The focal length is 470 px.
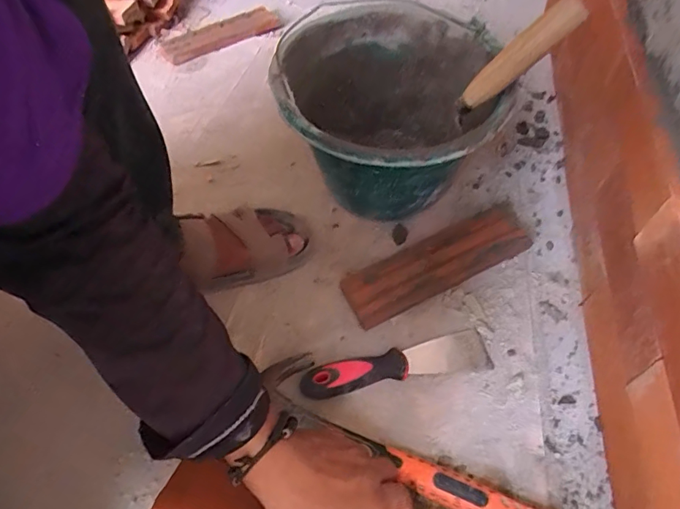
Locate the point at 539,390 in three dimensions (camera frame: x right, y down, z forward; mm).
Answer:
(206, 140, 488)

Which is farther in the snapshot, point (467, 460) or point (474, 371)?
point (474, 371)

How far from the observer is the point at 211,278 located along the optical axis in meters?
0.560

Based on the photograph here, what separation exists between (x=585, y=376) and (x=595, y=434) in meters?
0.062

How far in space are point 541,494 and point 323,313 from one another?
0.278 meters

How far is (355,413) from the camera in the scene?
1.535 ft

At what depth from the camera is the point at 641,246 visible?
436 mm

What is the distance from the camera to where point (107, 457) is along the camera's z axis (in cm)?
45.8

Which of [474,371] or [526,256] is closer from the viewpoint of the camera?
[474,371]

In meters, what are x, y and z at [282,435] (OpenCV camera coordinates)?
(-0.041, 0.129, 0.337)

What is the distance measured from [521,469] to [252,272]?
344 mm

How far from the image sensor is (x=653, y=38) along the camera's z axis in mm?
535

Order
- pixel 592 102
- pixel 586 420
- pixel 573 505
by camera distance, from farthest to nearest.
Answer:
pixel 592 102, pixel 586 420, pixel 573 505

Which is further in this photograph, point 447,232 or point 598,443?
point 447,232

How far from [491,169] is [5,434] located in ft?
2.101

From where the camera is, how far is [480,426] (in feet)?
1.524

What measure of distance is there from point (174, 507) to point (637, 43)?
27.47 inches

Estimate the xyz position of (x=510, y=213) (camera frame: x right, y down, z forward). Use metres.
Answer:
(0.216, -0.052, 0.597)

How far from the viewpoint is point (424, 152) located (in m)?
0.450

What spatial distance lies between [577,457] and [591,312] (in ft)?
0.513

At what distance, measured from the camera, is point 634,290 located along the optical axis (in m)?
0.439

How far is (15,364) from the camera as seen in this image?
0.496 m

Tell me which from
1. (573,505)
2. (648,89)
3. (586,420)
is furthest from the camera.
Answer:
(648,89)
